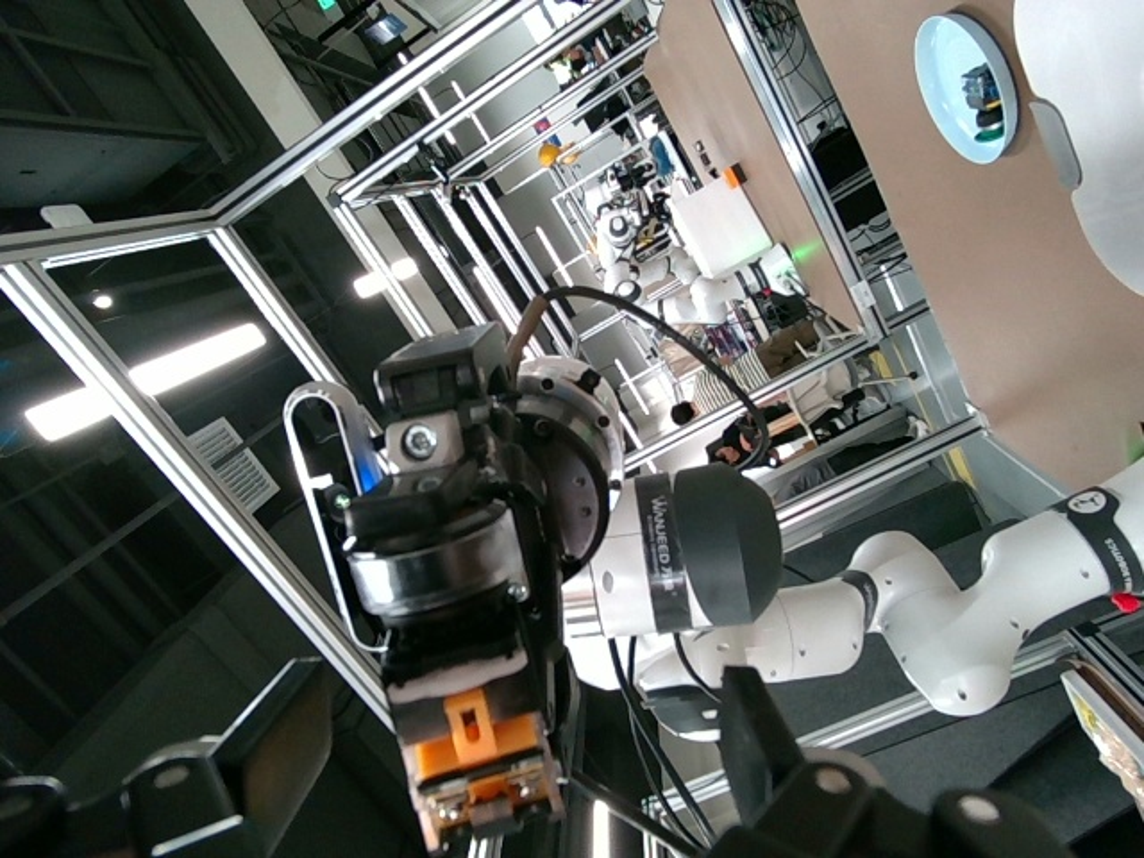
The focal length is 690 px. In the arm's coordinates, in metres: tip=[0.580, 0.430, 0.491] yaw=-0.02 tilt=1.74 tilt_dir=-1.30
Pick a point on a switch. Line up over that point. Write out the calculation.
Switch: pixel (476, 753)
Where the gripper would land: (531, 683)
Offset right in the image: about 0.008 m (as if seen from straight overhead; perspective puts the point's pixel left of the landing spot)
Offset up in the image: about 0.005 m (as if seen from straight overhead; perspective puts the point's pixel below the landing spot)
Image right, in the arm's axes = (cos(yaw), sin(yaw)) = (cos(-0.02), sin(-0.02)) = (1.000, -0.020)
Image up, in the arm's axes = (-sin(yaw), cos(yaw)) = (0.020, 1.000)
Move = offset right * image right + offset up * image up = 0.008 * (1.000, -0.020) + 0.005 * (0.020, 1.000) = (0.008, 0.005) m
Goal = tip + move = (0.580, 0.430) + (0.008, 0.005) = (0.588, 0.435) m
Distance to move = sqrt(0.008^2 + 0.005^2) = 0.009 m
Lined up already (within 0.02 m)? 0.009 < 0.02, so yes
